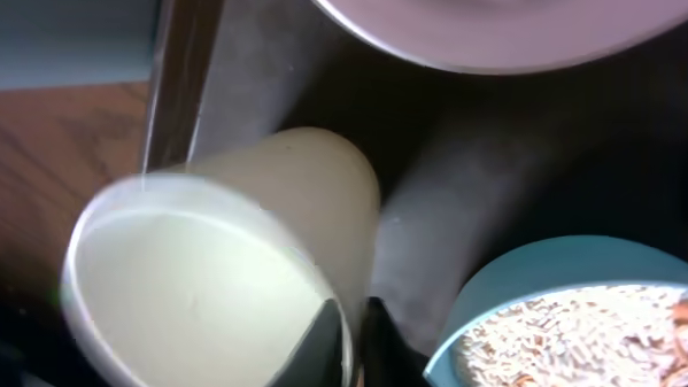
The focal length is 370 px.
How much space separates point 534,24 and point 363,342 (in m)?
0.09

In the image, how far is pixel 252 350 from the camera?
0.343 ft

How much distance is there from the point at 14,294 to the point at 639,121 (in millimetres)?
375

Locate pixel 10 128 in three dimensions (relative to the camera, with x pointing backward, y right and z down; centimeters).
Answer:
(-20.2, -18.1, -3.6)

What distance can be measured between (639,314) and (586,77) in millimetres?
89

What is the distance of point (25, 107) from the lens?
0.19 meters

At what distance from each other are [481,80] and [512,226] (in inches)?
2.33

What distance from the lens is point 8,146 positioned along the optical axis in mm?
209

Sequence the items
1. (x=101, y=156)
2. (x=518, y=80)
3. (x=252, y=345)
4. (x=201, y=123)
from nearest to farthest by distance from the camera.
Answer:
1. (x=252, y=345)
2. (x=518, y=80)
3. (x=201, y=123)
4. (x=101, y=156)

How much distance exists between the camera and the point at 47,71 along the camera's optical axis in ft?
0.38

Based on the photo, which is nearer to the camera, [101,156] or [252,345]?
[252,345]

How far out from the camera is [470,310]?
0.394 ft

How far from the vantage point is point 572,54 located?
3.23 inches

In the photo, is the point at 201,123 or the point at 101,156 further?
the point at 101,156

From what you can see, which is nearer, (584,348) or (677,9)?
(677,9)

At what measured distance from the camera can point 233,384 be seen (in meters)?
0.10

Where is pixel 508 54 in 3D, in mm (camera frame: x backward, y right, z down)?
(-91, 41, -34)

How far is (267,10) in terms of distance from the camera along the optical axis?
0.14m

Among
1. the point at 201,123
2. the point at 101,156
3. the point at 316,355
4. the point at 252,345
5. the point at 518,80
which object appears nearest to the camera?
the point at 316,355

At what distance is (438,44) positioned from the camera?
0.325ft

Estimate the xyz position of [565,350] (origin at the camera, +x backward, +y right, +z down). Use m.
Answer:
(-0.145, 0.088, 0.062)

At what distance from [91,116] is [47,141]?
38 millimetres

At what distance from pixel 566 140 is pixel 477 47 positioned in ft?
0.20
